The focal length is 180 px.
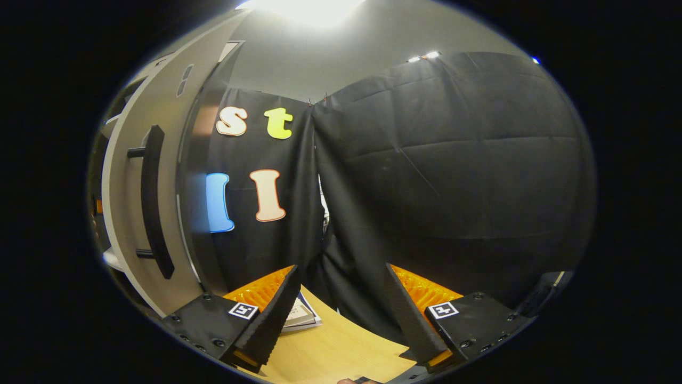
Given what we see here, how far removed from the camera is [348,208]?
34.30 inches

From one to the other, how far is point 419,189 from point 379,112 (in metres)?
0.45

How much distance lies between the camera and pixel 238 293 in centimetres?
8.5

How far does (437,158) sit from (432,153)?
3.0 centimetres

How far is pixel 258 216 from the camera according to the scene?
802 millimetres

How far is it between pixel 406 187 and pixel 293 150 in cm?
73.6

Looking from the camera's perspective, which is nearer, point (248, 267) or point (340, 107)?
point (248, 267)

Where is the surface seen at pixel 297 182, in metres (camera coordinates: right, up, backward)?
(-0.274, 0.097, -0.994)

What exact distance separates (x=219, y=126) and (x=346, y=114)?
2.319 feet

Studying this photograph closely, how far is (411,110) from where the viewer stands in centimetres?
59.2

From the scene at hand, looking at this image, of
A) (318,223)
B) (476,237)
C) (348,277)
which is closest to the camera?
(476,237)

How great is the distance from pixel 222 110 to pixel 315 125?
2.056ft

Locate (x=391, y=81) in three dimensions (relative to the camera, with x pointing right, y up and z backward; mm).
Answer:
(244, 648, -643)

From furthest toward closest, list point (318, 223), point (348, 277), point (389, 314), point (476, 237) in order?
point (318, 223) → point (348, 277) → point (389, 314) → point (476, 237)

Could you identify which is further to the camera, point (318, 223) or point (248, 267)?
point (318, 223)

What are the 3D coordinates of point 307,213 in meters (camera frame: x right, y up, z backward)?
(-0.206, -0.112, -0.986)

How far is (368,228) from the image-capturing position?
79.3 cm

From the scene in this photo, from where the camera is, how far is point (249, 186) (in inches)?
30.77

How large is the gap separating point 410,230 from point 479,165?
0.39 m

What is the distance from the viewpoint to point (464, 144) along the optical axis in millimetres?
461

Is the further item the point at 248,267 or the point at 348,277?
the point at 348,277

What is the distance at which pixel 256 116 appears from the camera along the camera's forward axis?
2.708ft

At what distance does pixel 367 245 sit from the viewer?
785 millimetres
